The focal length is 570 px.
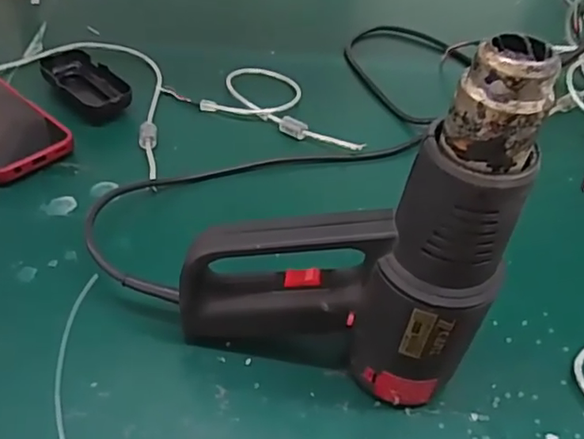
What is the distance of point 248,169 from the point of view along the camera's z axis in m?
0.525

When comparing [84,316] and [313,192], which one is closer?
[84,316]

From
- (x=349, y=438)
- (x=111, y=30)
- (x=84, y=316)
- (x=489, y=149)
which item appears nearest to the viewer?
(x=489, y=149)

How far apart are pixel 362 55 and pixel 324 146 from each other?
0.595ft

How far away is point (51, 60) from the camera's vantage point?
1.921 feet

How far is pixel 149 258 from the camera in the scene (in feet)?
1.436

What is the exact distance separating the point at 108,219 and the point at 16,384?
14.7cm

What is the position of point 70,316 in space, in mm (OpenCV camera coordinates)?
(-153, 67, 386)

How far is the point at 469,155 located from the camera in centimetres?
25.4

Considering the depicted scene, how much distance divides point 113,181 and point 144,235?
70mm

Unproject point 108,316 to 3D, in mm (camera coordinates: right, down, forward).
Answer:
(-129, 68, 393)

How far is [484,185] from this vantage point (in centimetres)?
25.2

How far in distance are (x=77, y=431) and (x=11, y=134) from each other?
35.3 centimetres

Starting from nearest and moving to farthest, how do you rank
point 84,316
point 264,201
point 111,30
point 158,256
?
point 84,316 < point 158,256 < point 264,201 < point 111,30

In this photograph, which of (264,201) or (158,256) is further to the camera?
(264,201)

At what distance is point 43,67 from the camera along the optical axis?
57.4 centimetres

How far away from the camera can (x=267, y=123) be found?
565 mm

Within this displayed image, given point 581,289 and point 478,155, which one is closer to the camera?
point 478,155

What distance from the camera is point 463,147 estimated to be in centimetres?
25.3

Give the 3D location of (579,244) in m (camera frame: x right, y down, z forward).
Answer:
(0.241, 0.021, 0.492)

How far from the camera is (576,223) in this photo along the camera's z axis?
19.94 inches

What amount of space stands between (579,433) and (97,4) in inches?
27.68

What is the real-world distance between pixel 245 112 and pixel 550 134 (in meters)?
0.311
